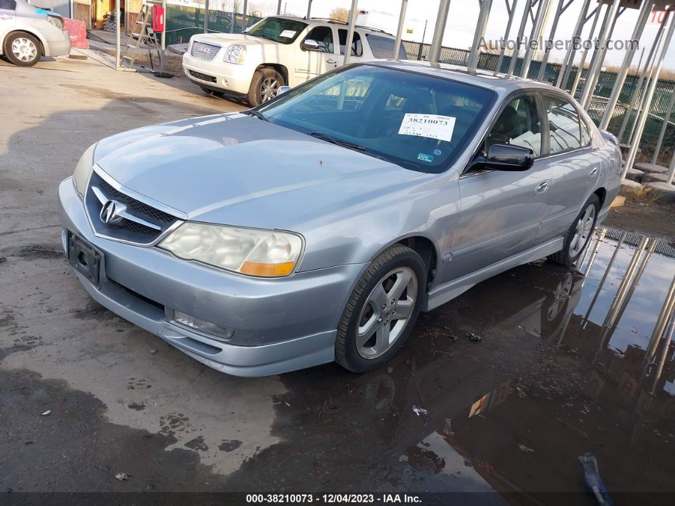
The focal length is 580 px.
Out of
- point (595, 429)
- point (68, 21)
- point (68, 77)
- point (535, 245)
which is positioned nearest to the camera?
point (595, 429)

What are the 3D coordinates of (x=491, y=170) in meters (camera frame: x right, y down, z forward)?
(0.99, -0.53, 3.74)

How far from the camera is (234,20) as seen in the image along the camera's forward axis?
1956 centimetres

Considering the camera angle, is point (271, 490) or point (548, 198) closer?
point (271, 490)

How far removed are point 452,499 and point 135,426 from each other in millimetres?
1445

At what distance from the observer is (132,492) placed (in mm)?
2287

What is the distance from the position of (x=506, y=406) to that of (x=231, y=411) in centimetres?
154

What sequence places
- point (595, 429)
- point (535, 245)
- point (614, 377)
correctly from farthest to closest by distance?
point (535, 245) → point (614, 377) → point (595, 429)

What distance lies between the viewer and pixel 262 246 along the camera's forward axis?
2.65 m

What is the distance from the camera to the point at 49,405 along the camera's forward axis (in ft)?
8.72

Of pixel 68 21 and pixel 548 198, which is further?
pixel 68 21

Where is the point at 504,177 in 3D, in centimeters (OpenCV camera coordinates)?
(111, -50, 387)

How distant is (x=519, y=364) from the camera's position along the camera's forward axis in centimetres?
376

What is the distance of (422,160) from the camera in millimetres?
3572

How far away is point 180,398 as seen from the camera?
2.87 meters

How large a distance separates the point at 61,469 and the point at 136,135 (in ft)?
6.82

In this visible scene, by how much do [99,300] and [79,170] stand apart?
3.00ft

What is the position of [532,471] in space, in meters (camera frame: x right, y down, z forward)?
(0.94, 1.05, 2.79)

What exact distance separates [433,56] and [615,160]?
2918mm

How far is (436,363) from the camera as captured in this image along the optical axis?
359 centimetres

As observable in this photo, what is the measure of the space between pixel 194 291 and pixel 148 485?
2.66 ft

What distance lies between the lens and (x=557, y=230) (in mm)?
4945

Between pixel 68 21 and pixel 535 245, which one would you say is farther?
pixel 68 21
